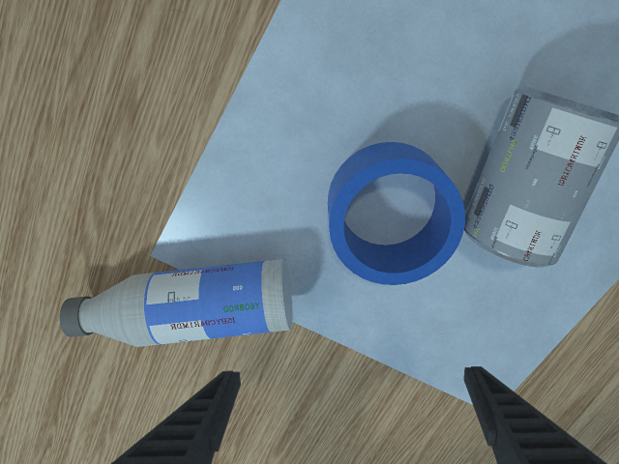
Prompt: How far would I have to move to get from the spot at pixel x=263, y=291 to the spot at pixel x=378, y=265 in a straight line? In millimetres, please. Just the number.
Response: 87

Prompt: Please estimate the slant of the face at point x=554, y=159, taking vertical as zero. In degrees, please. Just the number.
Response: 69

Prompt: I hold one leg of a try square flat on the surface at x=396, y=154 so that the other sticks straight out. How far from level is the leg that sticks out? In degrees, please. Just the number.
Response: 0

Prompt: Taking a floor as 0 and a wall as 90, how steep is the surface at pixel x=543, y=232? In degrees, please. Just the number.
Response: 1

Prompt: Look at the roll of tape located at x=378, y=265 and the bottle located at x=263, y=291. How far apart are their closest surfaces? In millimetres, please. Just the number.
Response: 44

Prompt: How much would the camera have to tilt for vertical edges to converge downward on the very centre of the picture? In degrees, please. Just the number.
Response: 24

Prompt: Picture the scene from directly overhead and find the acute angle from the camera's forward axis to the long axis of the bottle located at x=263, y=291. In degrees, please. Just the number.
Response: 82

